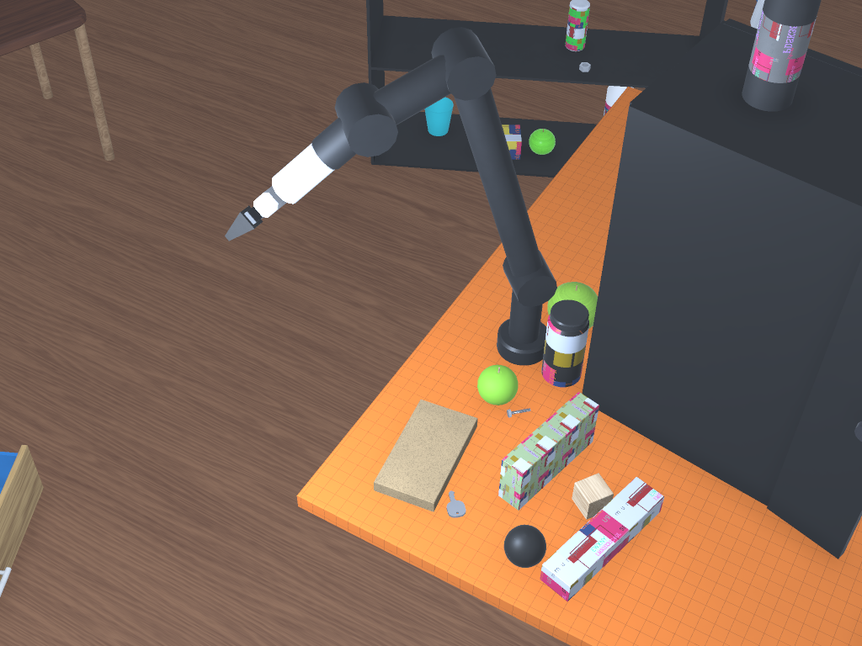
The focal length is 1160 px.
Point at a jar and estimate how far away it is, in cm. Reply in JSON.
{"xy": [565, 343], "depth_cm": 171.1}
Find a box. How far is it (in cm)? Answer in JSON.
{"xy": [601, 538], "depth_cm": 155.4}
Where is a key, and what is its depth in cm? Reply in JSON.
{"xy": [455, 506], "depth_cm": 162.7}
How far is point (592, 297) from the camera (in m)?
1.83
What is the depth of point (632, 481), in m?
1.62
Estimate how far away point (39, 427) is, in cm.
261.5
